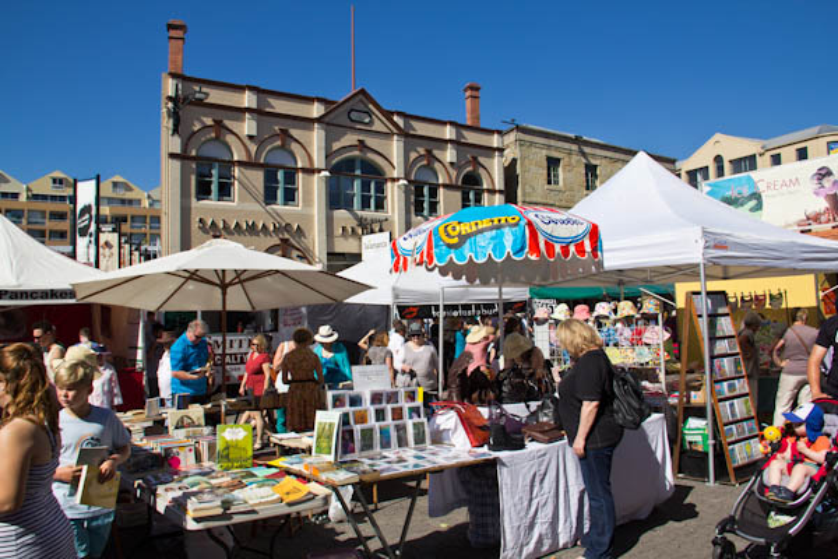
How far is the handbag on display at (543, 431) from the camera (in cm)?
478.1
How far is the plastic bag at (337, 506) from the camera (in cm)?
548.2
